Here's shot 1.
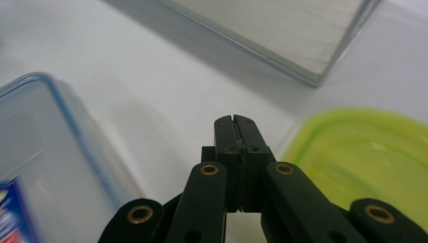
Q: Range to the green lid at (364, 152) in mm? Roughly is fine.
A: 172
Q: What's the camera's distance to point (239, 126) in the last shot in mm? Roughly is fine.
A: 103
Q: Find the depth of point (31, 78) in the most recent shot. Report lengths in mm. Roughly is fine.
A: 150
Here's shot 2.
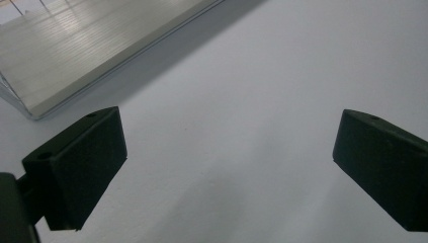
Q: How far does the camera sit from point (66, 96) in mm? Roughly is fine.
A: 186
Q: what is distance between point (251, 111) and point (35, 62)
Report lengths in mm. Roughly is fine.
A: 204
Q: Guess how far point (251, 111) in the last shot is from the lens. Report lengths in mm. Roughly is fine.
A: 177
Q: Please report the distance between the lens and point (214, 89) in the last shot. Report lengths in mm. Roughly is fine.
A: 191
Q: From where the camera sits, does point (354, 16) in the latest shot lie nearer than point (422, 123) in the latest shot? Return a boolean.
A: False
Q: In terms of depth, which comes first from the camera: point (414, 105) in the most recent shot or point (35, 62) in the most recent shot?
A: point (414, 105) in the most recent shot
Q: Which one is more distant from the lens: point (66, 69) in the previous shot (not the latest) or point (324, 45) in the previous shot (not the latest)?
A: point (66, 69) in the previous shot (not the latest)
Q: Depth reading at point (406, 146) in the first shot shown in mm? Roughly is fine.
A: 171
